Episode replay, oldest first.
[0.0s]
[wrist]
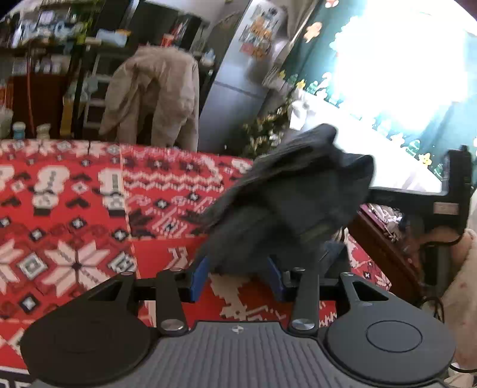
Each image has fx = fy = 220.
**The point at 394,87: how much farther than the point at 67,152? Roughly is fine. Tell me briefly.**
Close to 45cm.

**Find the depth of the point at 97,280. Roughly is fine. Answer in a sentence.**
It's roughly 21cm from the lens.

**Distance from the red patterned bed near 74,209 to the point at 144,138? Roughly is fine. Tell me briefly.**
Best guess: 112cm.

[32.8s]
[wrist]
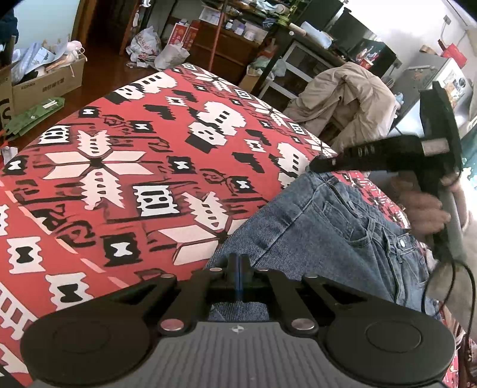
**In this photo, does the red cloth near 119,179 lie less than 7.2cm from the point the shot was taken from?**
no

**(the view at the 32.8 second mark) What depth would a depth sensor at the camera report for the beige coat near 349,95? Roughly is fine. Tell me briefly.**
Roughly 90cm from the viewpoint.

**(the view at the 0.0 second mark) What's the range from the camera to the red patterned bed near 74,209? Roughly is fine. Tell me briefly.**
Approximately 28cm.

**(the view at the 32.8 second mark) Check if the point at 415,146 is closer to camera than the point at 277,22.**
yes

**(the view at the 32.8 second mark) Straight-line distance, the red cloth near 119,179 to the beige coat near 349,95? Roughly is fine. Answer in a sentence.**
The distance is about 111cm.

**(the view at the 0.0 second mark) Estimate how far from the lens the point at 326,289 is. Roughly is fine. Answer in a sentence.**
The camera is 9cm from the point at 326,289.

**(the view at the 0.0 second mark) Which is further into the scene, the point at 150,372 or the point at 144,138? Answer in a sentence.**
The point at 144,138 is more distant.

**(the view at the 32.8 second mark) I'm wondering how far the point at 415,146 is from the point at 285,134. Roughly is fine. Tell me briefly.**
25cm

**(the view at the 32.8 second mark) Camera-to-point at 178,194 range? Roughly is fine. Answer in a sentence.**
Its depth is about 19cm.

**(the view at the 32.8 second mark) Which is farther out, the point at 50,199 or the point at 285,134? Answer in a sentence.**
The point at 285,134 sits farther back.

